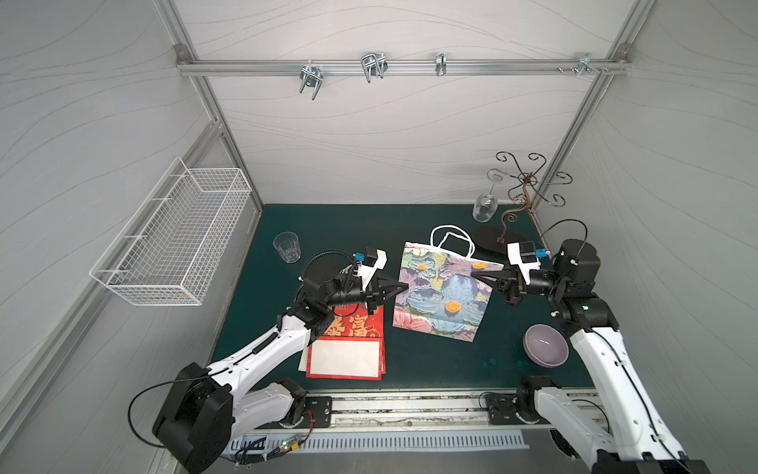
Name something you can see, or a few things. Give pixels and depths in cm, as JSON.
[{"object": "wine glass", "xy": [485, 206], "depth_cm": 94.8}, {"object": "pink bowl", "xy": [544, 345], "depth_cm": 84.6}]
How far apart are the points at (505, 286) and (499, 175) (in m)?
0.392
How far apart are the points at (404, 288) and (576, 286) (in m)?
0.340
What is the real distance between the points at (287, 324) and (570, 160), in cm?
107.3
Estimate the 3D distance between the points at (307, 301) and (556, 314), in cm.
50.0
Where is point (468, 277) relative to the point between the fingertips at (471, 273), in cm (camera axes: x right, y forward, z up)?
-0.3, 1.7, -1.2
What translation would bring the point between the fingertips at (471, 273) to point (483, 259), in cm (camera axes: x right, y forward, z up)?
1.3, -3.4, 3.3
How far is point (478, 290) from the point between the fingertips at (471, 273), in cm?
5.5
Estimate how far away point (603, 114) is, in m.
0.896
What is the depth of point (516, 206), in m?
0.948
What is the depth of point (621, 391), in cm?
42.6
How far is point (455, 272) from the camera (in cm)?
63.8
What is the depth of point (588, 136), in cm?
96.0
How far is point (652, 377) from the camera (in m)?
0.732
